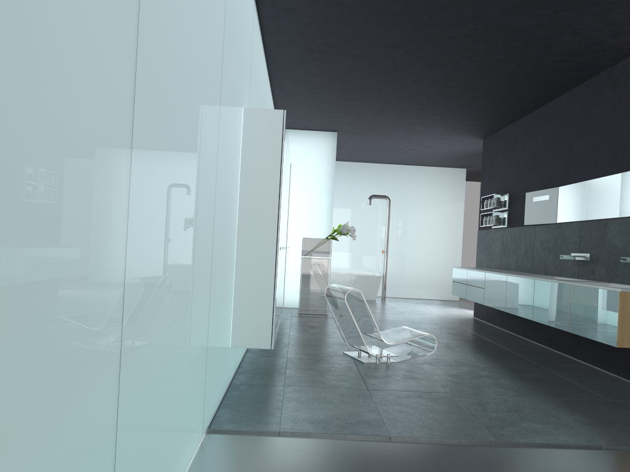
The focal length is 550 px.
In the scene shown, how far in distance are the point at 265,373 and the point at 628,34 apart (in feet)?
17.3

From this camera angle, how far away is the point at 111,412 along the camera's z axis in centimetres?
177

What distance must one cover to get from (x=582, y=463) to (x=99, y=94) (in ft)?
12.1

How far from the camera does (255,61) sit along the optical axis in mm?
5959

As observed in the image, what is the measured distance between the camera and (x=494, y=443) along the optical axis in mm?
3923

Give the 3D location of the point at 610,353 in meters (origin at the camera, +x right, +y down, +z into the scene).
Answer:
(3.54, 1.27, 6.54)

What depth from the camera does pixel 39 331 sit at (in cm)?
124

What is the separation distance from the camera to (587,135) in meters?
7.34

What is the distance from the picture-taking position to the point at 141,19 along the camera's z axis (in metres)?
1.87

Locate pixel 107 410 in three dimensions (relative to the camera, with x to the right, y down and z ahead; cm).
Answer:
(-66, 52, 174)

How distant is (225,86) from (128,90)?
2181mm

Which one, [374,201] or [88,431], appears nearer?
[88,431]

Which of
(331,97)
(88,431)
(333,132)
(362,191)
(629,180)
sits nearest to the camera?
(88,431)

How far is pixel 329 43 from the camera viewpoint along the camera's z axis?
259 inches

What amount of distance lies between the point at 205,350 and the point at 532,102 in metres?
7.18

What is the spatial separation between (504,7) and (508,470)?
429cm

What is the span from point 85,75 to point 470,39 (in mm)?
5684

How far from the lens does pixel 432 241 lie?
15.5m

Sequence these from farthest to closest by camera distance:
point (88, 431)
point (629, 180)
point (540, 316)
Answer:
point (540, 316), point (629, 180), point (88, 431)

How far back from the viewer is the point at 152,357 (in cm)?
225

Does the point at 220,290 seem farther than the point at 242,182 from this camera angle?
No

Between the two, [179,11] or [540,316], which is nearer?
[179,11]

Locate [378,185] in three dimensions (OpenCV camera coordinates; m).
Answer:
(1.78, -1.75, 15.41)
